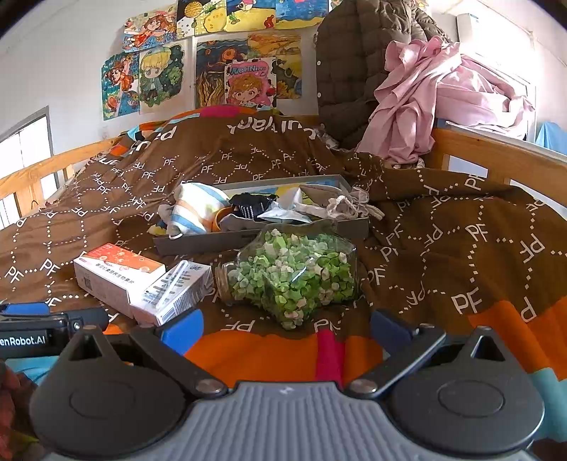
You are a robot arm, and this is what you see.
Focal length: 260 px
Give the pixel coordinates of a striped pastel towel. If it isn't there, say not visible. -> column 196, row 210
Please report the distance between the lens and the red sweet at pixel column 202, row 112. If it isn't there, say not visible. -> not visible
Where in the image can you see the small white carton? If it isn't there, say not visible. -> column 174, row 295
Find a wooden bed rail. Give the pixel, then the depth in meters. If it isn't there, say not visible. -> column 495, row 156, 0.332 metres
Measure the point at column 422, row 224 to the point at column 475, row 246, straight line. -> ~0.115 metres.
